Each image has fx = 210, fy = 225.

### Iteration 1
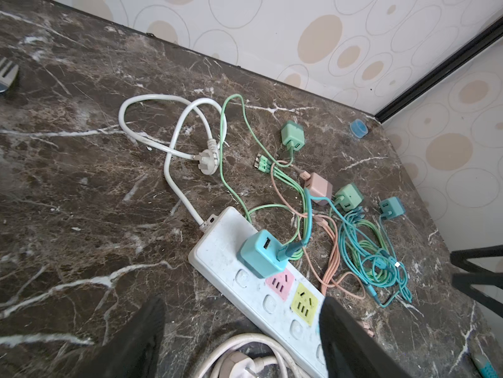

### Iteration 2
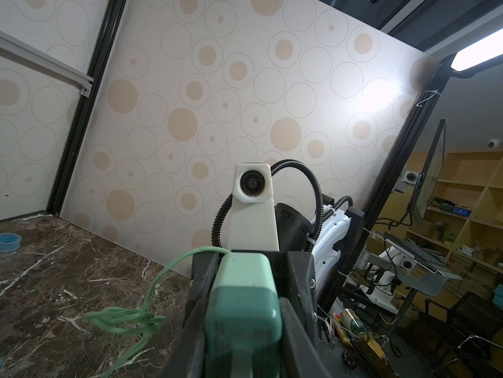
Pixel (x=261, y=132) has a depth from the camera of 72.2 centimeters.
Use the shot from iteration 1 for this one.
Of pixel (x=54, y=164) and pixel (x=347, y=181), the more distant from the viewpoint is pixel (x=347, y=181).
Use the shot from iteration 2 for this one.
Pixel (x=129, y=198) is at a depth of 73.7 centimeters.
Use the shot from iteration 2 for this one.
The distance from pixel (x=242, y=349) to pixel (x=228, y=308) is 1.4 centimeters.
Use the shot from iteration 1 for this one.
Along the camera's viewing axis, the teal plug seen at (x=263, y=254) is 20.8 centimeters out.
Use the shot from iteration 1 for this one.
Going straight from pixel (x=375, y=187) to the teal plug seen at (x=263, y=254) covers 45.1 centimeters.
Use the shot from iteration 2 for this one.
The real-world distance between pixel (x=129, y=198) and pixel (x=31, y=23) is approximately 48.3 centimeters.
